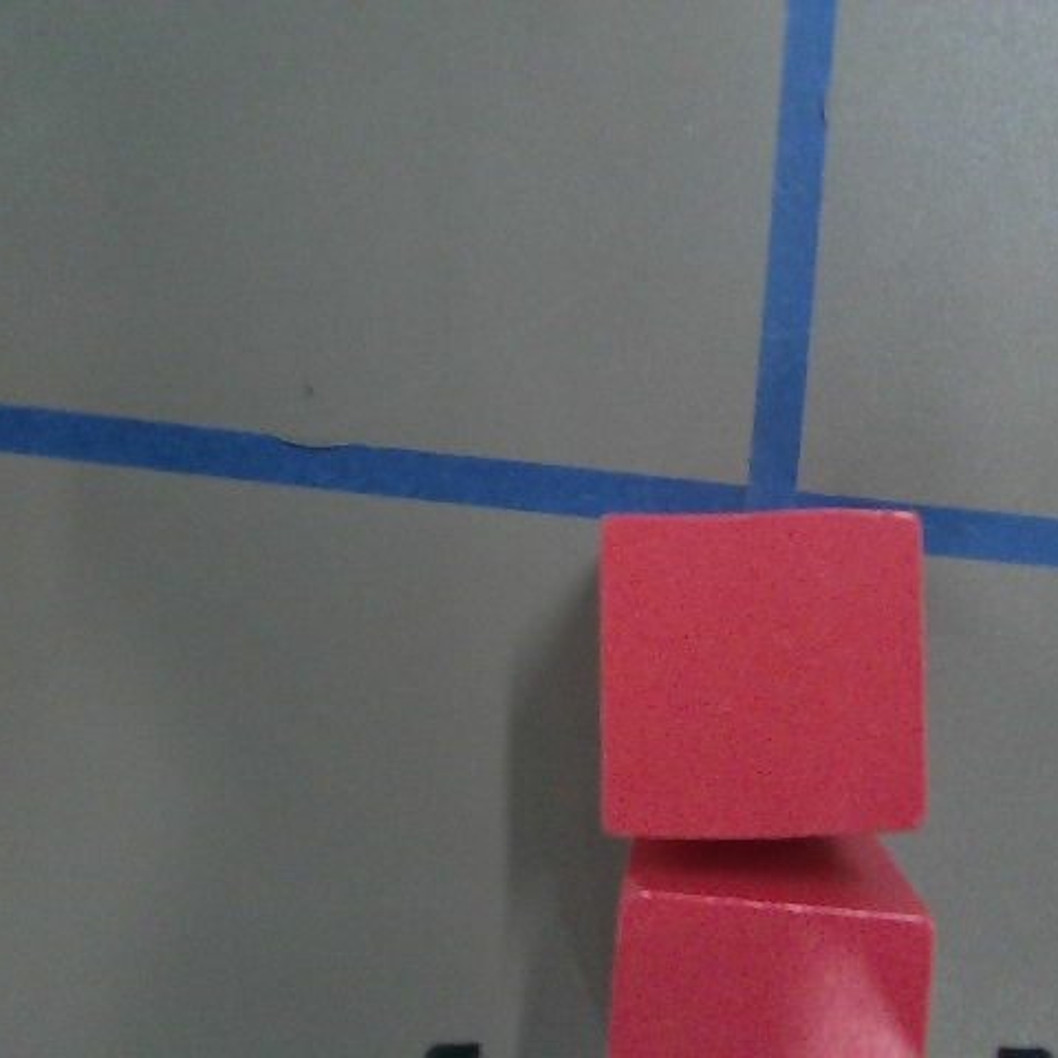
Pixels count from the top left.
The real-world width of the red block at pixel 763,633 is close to 5.3 cm.
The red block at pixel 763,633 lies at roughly 16.7 cm from the camera.
